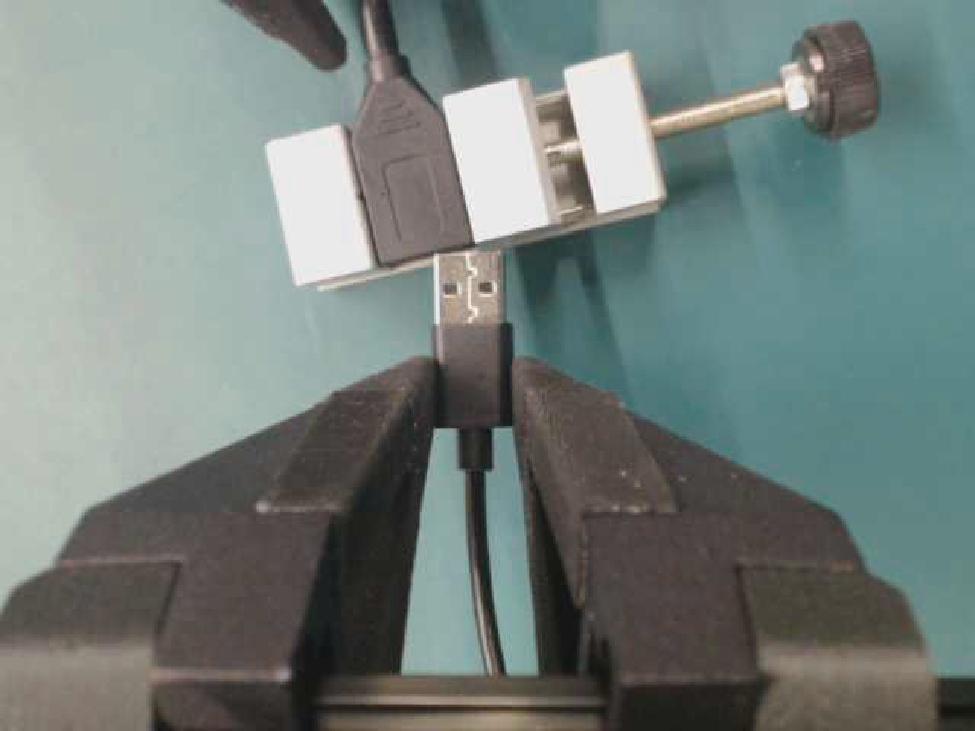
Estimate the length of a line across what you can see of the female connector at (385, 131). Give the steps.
Actual size ≈ 1.5 cm
Opposite edges: (350, 140), (444, 118)
Size in pixels = √((444 - 350)² + (140 - 118)²) = 97 px
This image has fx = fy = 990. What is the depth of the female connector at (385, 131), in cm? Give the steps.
Distance from the camera = focal length · actual size / size in pixels = 990 · 1.5 / 97 = 15.3 cm
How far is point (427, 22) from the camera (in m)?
0.174
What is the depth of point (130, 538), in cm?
7.9
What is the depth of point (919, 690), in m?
0.066
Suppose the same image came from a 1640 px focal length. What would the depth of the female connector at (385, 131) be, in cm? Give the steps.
Distance from the camera = focal length · actual size / size in pixels = 1640 · 1.5 / 97 = 25.4 cm
